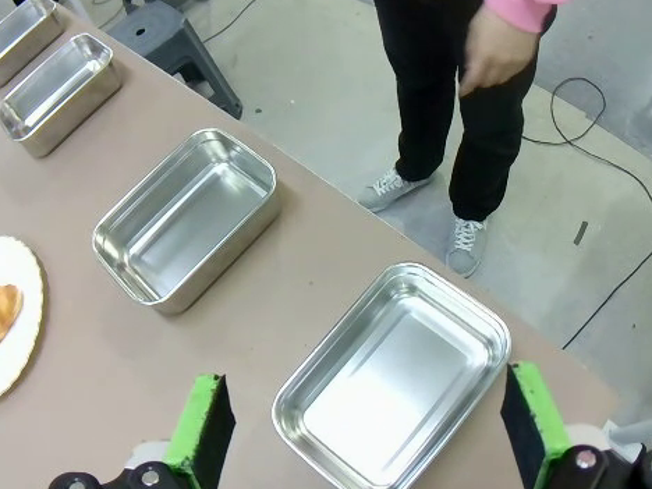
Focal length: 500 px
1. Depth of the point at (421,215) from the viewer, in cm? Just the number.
153.3
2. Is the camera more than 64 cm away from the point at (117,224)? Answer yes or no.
no
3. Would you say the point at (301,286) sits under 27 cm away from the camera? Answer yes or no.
no
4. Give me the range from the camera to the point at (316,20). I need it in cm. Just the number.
201.2
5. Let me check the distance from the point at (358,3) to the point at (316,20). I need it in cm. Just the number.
20.3
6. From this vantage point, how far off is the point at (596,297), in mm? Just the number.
1317
